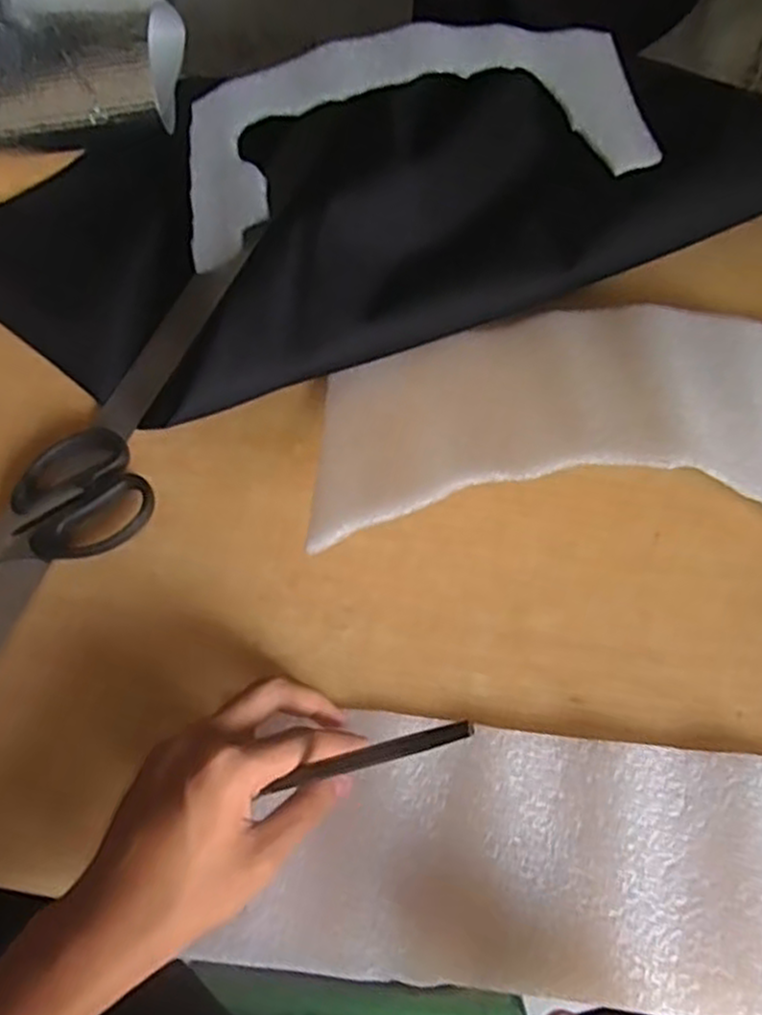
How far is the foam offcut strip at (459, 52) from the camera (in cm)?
47.9
